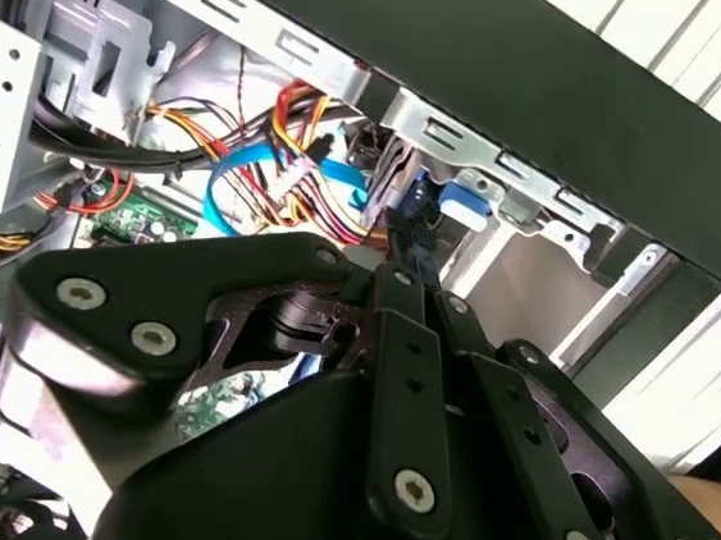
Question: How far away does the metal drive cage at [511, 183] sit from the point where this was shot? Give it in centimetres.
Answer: 15.7cm

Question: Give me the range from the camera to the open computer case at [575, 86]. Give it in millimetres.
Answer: 139mm

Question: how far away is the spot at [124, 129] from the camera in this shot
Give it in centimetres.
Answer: 26.6cm

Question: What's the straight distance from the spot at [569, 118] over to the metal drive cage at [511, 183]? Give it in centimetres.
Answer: 2.5cm

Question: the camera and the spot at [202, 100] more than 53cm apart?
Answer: Nope

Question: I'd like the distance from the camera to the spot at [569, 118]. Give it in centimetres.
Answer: 14.2cm

